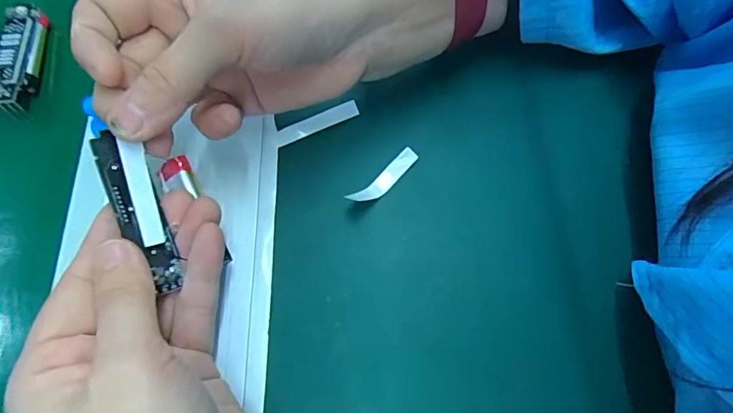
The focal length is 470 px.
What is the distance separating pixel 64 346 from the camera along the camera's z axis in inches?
5.99

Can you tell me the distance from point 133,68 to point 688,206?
234 mm

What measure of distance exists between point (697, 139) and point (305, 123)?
0.579 feet

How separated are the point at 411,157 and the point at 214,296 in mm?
114

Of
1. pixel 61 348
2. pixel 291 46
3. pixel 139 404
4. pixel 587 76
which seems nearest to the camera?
pixel 139 404

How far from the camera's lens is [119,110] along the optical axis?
0.167 metres

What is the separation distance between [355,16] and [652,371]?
7.49 inches

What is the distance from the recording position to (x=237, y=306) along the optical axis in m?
0.207

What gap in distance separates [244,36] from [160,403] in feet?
0.400

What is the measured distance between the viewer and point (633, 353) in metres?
0.201

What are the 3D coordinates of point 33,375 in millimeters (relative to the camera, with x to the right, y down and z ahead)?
(-102, 52, 143)

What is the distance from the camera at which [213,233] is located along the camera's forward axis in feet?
0.616

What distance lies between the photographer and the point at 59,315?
6.12 inches

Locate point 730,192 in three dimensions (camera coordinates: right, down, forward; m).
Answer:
(0.138, -0.005, 0.177)

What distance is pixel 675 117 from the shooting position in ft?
0.658

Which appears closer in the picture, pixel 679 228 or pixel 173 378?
pixel 173 378

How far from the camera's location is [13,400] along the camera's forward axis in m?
0.139

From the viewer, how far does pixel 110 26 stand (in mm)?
185

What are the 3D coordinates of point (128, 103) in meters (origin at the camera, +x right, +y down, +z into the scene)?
(-0.085, -0.037, 0.167)

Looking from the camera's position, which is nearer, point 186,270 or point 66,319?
point 66,319

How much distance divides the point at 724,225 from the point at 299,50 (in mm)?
174

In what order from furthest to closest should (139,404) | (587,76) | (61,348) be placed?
1. (587,76)
2. (61,348)
3. (139,404)

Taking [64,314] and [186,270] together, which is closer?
[64,314]
